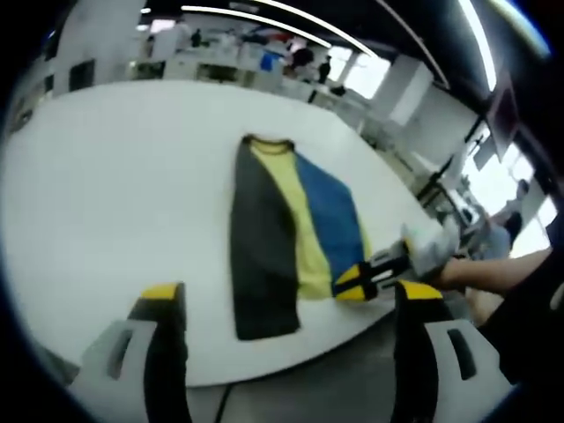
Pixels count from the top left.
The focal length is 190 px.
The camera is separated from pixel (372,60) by 3752 millimeters.
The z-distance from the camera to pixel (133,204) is 237 millimeters.
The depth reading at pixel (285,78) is 1976 millimeters.
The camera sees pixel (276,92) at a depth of 2082 millimeters.
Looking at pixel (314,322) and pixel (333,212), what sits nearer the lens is pixel (314,322).
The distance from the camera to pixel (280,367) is 171 millimeters.
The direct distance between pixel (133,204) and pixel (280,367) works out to 334 millimeters.
